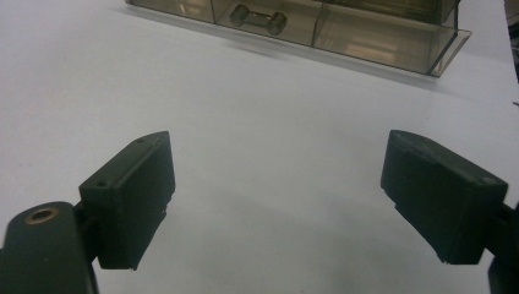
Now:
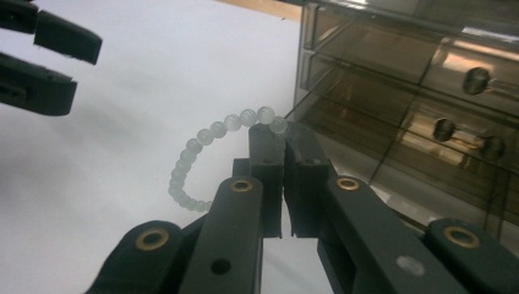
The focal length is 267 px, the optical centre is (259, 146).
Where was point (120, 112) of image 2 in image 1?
out of view
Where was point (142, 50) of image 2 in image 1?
out of view
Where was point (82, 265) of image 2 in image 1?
out of view
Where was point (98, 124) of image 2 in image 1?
out of view
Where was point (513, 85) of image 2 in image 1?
out of view
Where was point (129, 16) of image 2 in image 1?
out of view
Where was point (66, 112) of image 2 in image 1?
moved
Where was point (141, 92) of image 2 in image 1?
out of view
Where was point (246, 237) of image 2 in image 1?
on the gripper
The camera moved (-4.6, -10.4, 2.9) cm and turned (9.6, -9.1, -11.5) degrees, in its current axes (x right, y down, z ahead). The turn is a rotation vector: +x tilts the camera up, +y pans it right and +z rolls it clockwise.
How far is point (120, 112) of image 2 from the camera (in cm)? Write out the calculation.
In image 1: out of view, so can't triangulate
Depth by eye ≈ 25.6 cm
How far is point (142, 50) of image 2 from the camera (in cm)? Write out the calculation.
In image 1: out of view, so can't triangulate
Depth by eye ≈ 33.6 cm
